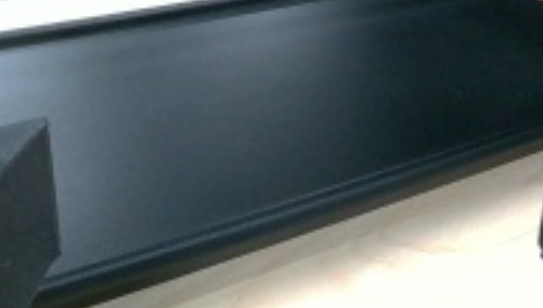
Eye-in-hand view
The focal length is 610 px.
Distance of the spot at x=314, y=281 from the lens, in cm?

It's 18.8 cm away.

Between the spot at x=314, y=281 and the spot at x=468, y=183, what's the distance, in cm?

Close to 8.2 cm.

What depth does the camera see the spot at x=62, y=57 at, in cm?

It's about 30.7 cm away.

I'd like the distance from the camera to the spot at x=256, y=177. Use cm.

Its depth is about 22.1 cm.

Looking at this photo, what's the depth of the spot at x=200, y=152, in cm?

It's roughly 23.4 cm from the lens.

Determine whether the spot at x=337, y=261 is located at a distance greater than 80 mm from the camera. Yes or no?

Yes

